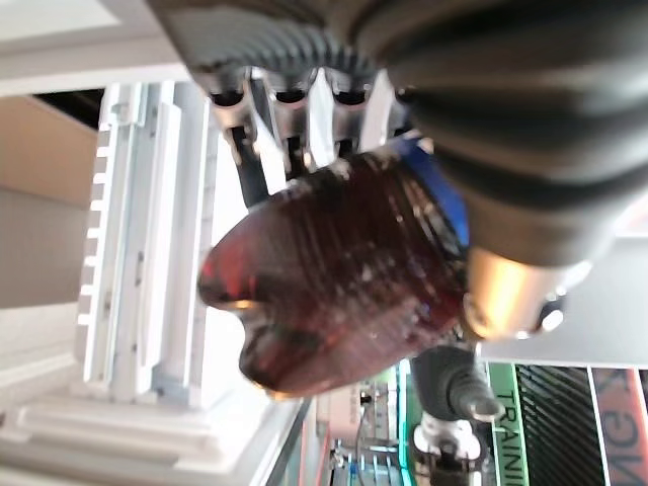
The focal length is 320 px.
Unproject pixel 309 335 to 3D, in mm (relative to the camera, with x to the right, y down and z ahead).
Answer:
(-6, 22, 93)

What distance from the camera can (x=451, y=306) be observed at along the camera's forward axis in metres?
0.092

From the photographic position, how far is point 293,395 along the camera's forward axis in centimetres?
9.9

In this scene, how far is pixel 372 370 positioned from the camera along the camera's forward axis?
0.316ft

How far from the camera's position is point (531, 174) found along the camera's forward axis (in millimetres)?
53

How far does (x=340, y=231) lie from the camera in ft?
0.315

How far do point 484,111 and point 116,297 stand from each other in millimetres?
372

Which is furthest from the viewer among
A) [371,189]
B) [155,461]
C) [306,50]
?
[155,461]

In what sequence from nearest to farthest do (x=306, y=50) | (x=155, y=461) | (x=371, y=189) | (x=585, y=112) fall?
1. (x=585, y=112)
2. (x=306, y=50)
3. (x=371, y=189)
4. (x=155, y=461)

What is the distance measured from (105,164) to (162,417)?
0.284 m

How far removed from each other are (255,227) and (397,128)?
0.074 metres

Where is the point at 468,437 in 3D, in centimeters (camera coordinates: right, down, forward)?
(12.9, 16.3, 29.7)

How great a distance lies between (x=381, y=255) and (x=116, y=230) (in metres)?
0.356

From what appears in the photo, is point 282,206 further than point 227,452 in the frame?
No

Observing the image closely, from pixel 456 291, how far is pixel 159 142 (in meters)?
0.379

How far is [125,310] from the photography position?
324mm

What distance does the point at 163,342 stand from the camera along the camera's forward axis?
310 millimetres

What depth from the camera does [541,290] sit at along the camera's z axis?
72 millimetres

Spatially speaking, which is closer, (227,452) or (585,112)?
(585,112)

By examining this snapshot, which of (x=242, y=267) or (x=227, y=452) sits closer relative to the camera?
(x=242, y=267)

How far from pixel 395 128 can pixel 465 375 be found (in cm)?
22.9

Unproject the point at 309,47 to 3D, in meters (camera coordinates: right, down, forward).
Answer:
(-0.005, -0.049, 0.073)

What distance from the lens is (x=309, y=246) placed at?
0.317 feet
